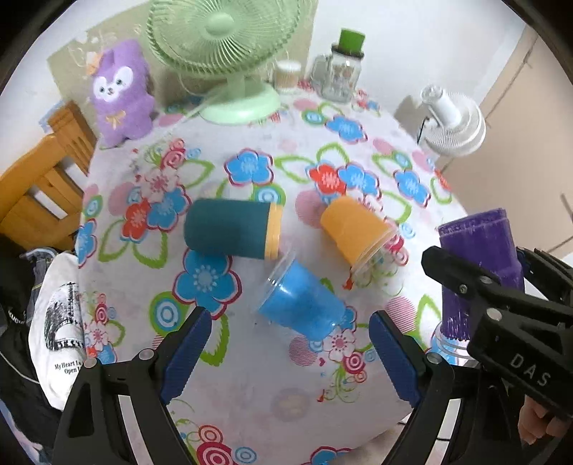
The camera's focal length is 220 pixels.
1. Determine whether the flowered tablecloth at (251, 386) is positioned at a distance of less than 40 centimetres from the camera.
yes
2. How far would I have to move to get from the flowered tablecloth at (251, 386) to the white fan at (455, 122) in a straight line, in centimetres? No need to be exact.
91 centimetres
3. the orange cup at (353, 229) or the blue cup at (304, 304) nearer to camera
the blue cup
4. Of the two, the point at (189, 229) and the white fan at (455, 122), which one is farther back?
the white fan at (455, 122)
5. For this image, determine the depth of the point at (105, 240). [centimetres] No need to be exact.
25 centimetres
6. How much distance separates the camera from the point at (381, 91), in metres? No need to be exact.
0.56 metres
